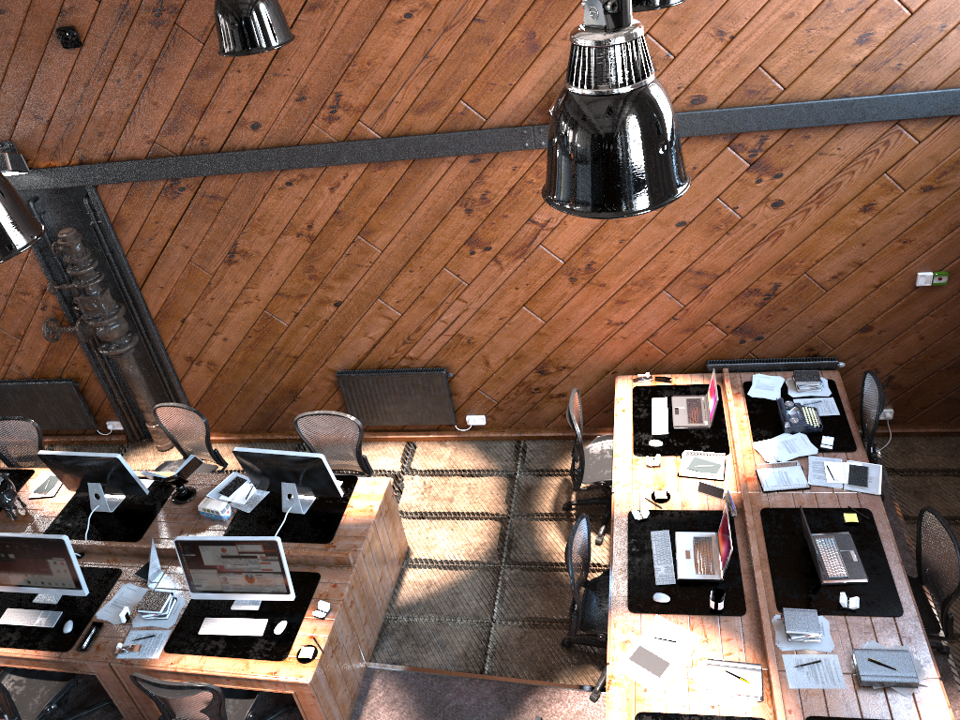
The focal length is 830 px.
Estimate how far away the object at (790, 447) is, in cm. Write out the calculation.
Edges: (763, 442), (817, 451)
True span ≈ 39.0 cm
Span in pixels = √((817 − 763)² + (451 − 442)²) = 55 px
Distance from the camera = focal length × true span ÷ span in pixels = 830 × 39.0 ÷ 55 = 588.5 cm
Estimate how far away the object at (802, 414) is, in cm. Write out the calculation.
Edges: (779, 416), (819, 416)
True span ≈ 29.4 cm
Span in pixels = 819 − 779 = 40 px
Distance from the camera = focal length × true span ÷ span in pixels = 830 × 29.4 ÷ 40 = 610.0 cm
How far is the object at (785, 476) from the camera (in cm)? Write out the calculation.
Edges: (758, 480), (805, 474)
True span ≈ 31.6 cm
Span in pixels = √((805 − 758)² + (480 − 474)²) = 47 px
Distance from the camera = focal length × true span ÷ span in pixels = 830 × 31.6 ÷ 47 = 558.0 cm
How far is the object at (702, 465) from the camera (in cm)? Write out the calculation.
Edges: (680, 464), (724, 468)
True span ≈ 31.6 cm
Span in pixels = √((724 − 680)² + (468 − 464)²) = 44 px
Distance from the camera = focal length × true span ÷ span in pixels = 830 × 31.6 ÷ 44 = 596.1 cm
